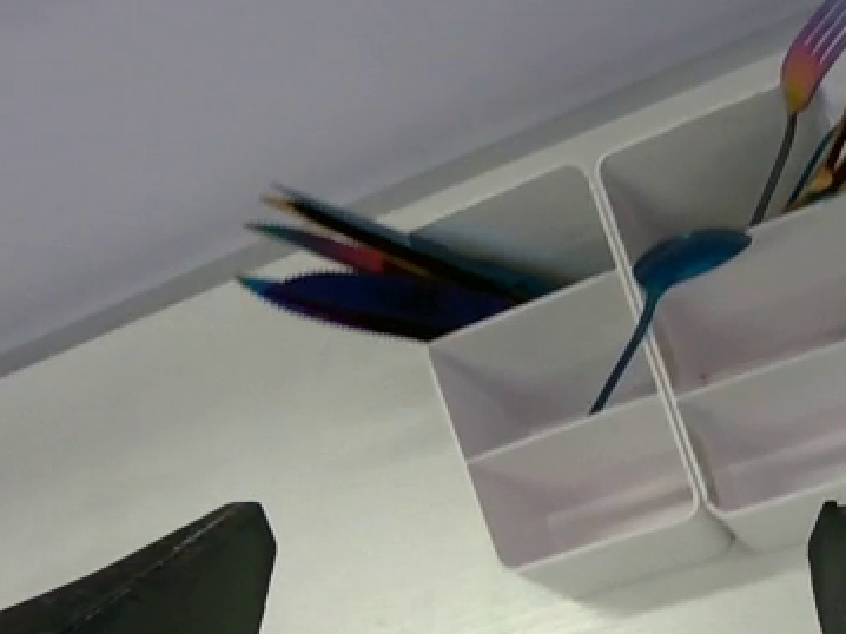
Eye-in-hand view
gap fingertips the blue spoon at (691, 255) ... 221 millimeters.
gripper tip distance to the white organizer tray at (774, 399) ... 265 millimeters.
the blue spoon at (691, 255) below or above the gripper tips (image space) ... Above.
